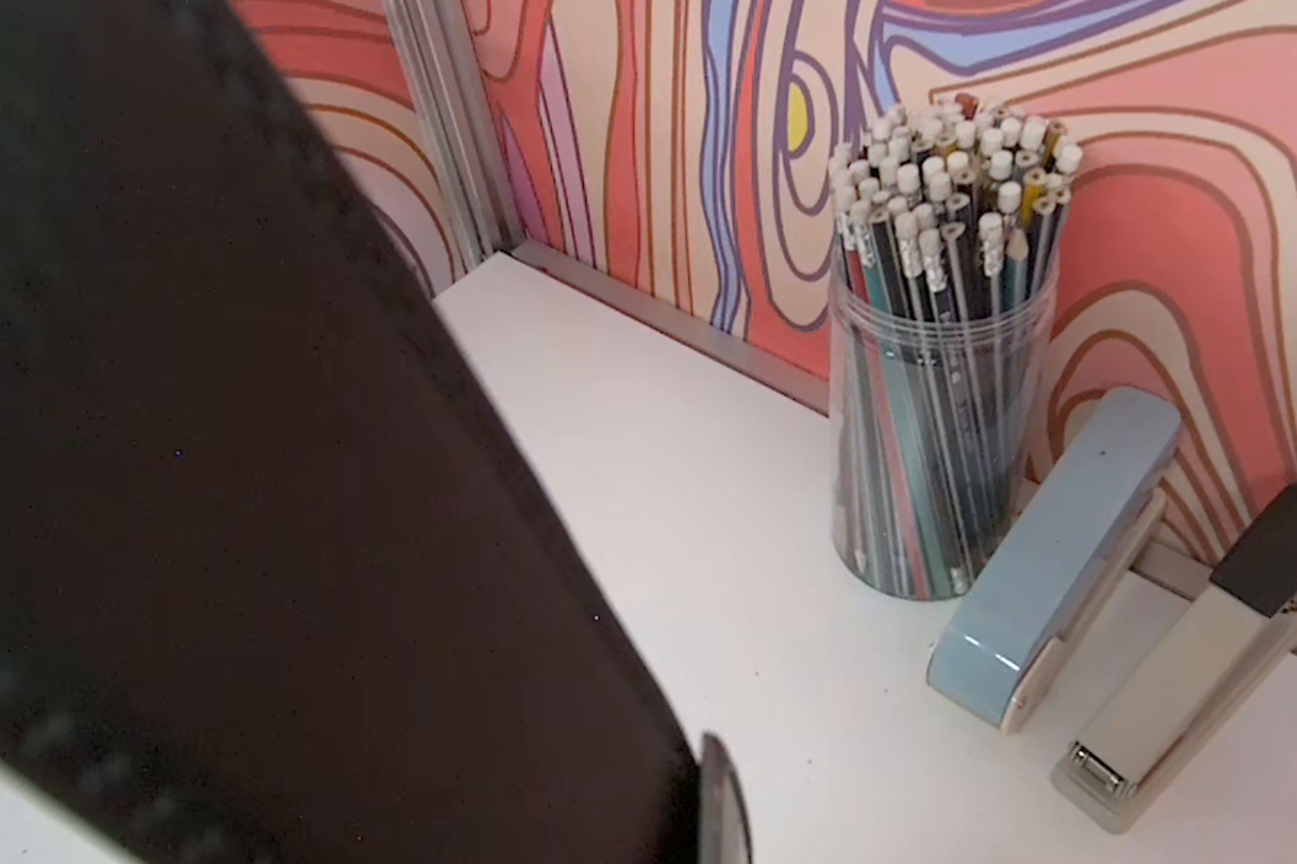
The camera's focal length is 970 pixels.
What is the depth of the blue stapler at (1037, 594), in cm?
41.0
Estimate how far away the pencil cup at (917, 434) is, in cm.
39.5
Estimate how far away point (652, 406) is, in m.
0.56
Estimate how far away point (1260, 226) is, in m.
0.37
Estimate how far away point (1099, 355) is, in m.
0.45
